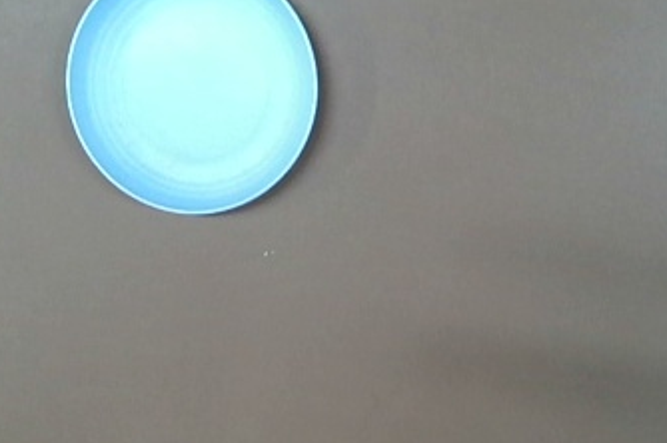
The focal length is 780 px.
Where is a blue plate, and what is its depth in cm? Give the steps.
Position in the image: (192, 78)
Endpoints: (66, 83), (316, 83)
Span in pixels = 316 - 66 = 250 px
True span ~ 19.7 cm
Distance from the camera = focal length * true span / span in pixels = 780 * 19.7 / 250 = 61.5 cm
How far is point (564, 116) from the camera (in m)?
0.608
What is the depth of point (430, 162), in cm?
62.2
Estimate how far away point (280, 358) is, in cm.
66.3
